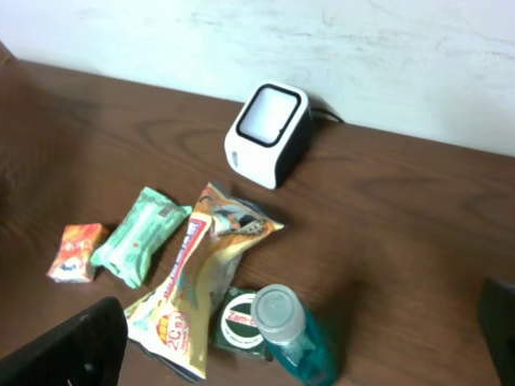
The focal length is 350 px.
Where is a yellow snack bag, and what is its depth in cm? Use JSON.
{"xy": [168, 315], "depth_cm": 32.3}
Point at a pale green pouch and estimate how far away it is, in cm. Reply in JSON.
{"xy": [157, 214], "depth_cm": 45.1}
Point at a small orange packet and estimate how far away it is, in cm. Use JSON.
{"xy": [71, 269], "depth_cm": 42.9}
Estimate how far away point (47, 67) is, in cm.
77.2
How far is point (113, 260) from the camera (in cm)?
42.1
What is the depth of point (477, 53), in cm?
36.8
